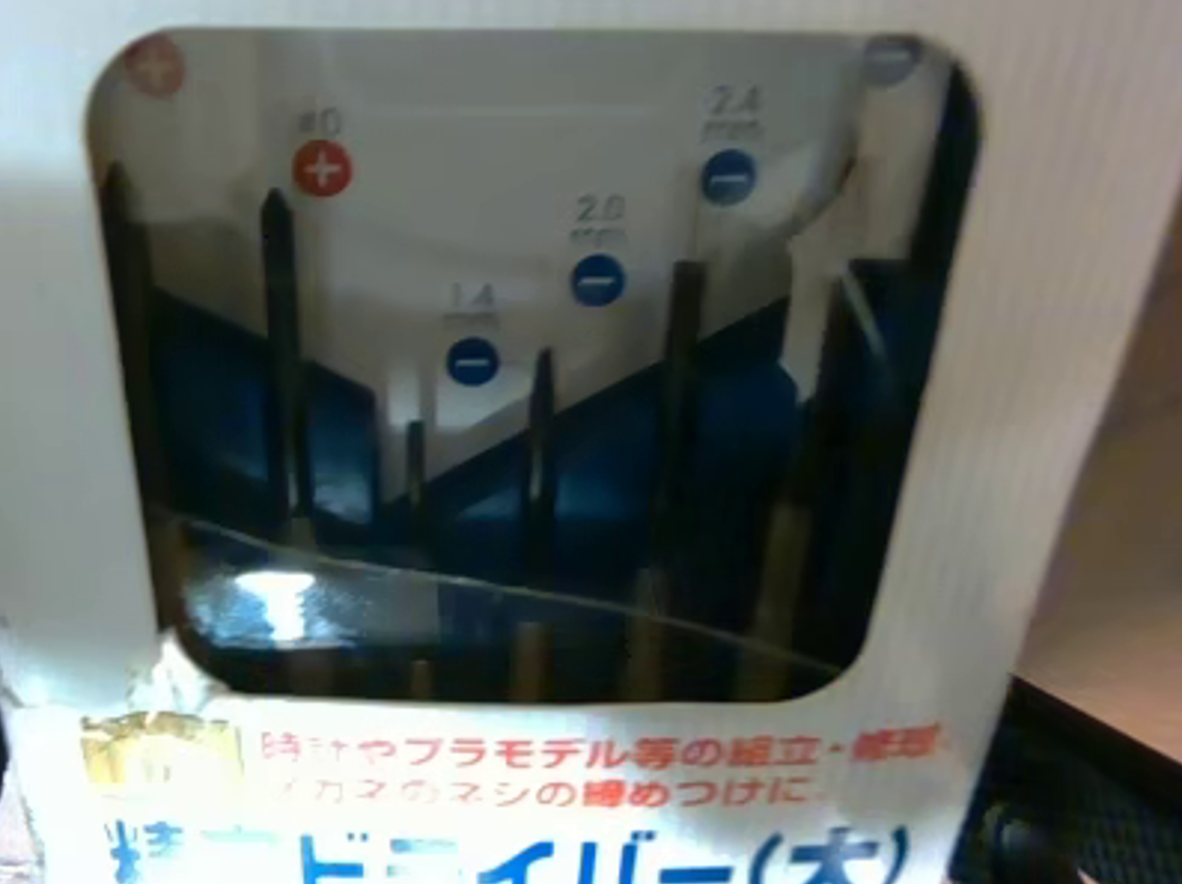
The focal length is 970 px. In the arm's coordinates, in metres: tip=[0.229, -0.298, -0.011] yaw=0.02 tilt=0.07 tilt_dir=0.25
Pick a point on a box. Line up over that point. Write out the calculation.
Box: pixel (522, 221)
Going straight down, the gripper lands at: (447, 740)
Offset right in the picture: about 0.005 m
Offset up in the picture: about 0.053 m
Picture right, in the arm's axes = (cos(yaw), sin(yaw)) = (cos(0.02), sin(0.02)) = (1.000, 0.020)
Picture up, in the arm's axes = (-sin(yaw), cos(yaw)) = (-0.020, 1.000)
Move = offset right * picture right + offset up * picture up = 0.005 * (1.000, 0.020) + 0.053 * (-0.020, 1.000) = (0.004, 0.053) m
Target = tip + move = (0.229, -0.298) + (0.004, 0.053) = (0.233, -0.245) m
Length of the move = sqrt(0.004^2 + 0.053^2) = 0.053 m
Lined up before the move (within 0.02 m)? 0.053 >= 0.02, so no
